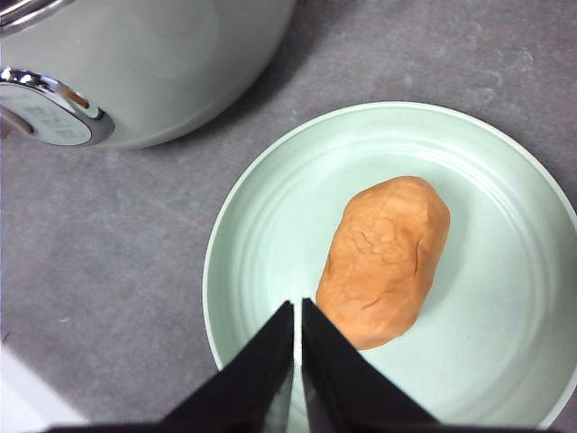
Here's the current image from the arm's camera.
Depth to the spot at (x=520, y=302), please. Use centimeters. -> 21.2
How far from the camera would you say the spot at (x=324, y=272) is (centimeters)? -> 20.1
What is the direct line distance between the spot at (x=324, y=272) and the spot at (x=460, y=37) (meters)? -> 0.183
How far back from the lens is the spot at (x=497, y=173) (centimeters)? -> 22.5
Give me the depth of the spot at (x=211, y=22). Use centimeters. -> 21.7
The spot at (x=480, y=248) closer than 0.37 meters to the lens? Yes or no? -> Yes.
